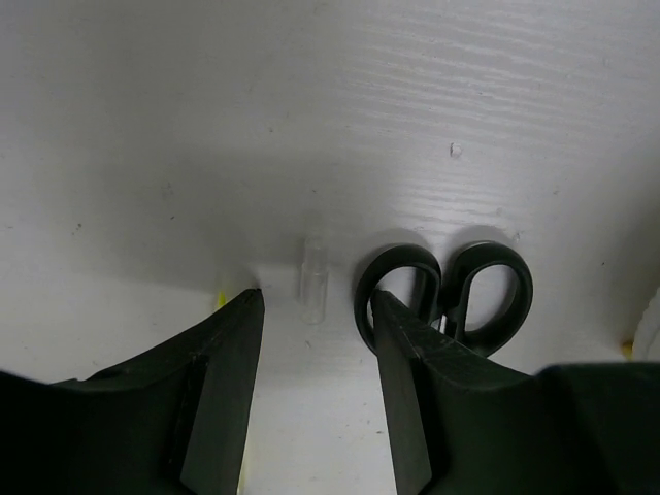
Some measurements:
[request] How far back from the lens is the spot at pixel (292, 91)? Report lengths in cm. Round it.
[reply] Maybe 11 cm.
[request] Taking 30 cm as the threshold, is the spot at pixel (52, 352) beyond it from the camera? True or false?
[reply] false
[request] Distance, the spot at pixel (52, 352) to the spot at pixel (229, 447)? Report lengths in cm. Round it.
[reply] Best guess: 11 cm.
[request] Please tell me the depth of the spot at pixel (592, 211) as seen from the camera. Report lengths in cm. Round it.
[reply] 13 cm or so.
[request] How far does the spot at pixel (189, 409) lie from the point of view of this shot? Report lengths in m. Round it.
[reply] About 0.07 m.
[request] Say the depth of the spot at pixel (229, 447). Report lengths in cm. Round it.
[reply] Maybe 10 cm.
